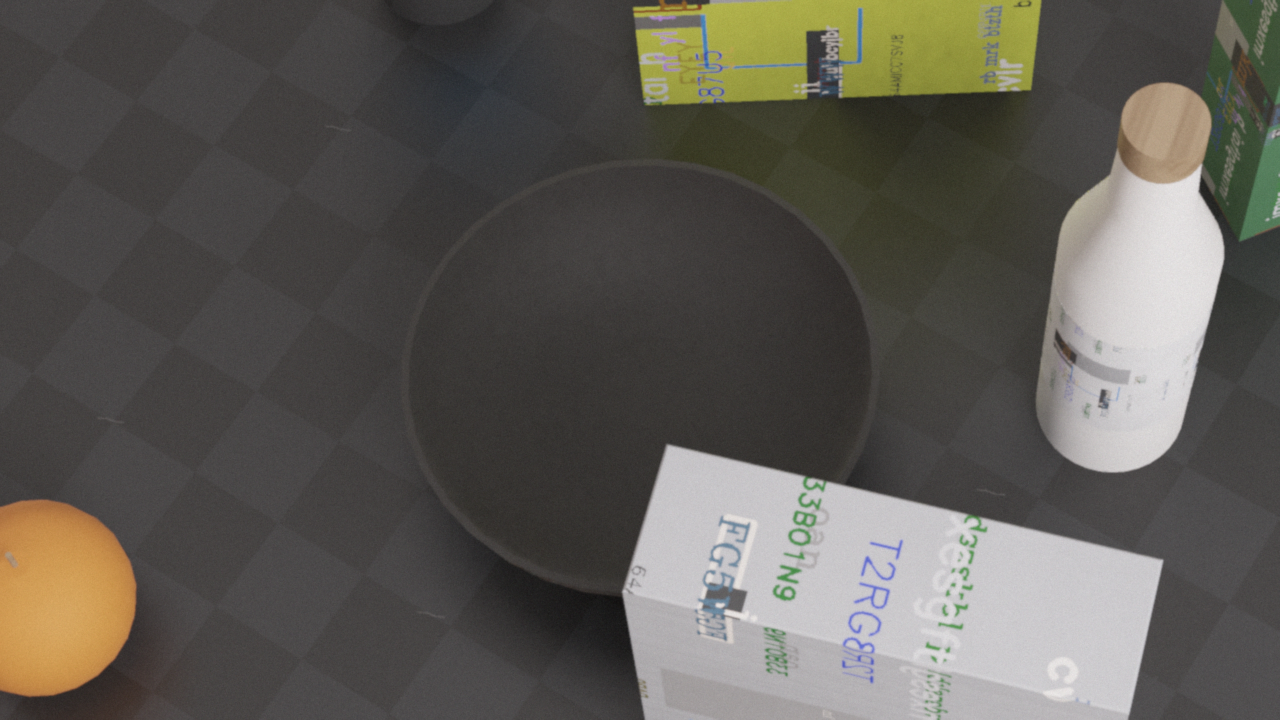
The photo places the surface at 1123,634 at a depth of 0.96m.
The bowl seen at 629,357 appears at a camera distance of 1.24m.
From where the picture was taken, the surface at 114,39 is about 1.33m away.
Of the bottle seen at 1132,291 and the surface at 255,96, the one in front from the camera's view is the bottle seen at 1132,291.
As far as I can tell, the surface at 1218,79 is 1.20m from the camera.
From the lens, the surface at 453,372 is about 1.22m away.
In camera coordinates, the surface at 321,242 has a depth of 1.28m.
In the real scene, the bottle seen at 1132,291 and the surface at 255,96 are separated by 0.43m, point to point.
